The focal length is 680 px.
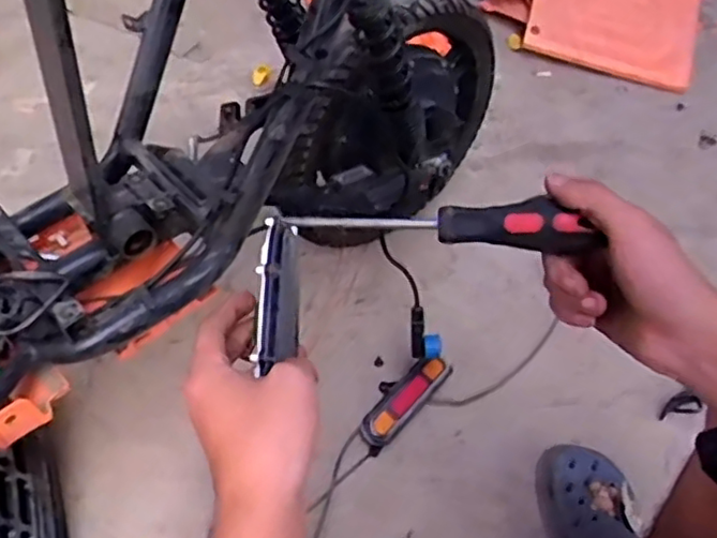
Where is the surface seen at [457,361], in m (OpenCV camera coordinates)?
(0.140, 0.131, 0.964)

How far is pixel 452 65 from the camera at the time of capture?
3.344 ft

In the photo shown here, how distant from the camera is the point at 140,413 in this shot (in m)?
0.939

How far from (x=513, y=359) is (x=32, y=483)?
621 millimetres

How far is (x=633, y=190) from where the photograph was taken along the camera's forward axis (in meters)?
1.309

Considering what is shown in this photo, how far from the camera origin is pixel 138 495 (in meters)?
0.868

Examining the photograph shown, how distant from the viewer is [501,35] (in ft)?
5.205

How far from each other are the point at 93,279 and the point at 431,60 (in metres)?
0.523

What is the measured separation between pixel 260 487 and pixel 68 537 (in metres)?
0.605

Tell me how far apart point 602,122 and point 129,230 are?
1.058 meters

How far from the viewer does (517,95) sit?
144.5 cm

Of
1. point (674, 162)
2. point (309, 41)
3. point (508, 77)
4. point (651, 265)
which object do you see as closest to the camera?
point (651, 265)

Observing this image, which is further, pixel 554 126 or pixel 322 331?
pixel 554 126

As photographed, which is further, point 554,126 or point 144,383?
point 554,126

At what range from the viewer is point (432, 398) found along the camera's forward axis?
3.093 ft

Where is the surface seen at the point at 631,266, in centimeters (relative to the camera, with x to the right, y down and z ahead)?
(15.7, -0.2, 38.7)

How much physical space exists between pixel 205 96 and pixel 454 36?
0.564 metres

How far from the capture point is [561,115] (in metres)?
1.419

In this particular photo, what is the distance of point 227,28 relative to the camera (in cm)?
141.9

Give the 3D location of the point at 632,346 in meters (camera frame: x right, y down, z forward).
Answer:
(0.167, 0.047, 0.411)

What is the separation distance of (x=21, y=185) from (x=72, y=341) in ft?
2.051

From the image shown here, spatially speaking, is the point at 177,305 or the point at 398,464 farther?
the point at 398,464

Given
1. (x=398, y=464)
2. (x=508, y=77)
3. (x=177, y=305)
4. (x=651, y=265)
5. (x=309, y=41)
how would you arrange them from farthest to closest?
1. (x=508, y=77)
2. (x=398, y=464)
3. (x=177, y=305)
4. (x=309, y=41)
5. (x=651, y=265)
